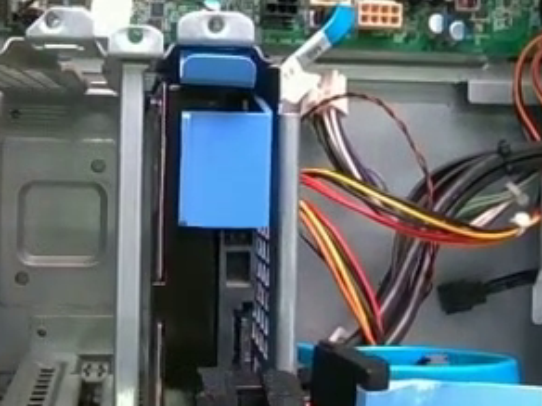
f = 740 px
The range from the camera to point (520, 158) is 11 in.
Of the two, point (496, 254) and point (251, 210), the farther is point (496, 254).
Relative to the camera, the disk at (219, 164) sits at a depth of 6 in.
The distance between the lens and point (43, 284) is 12 in.
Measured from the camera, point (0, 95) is 12 in away.
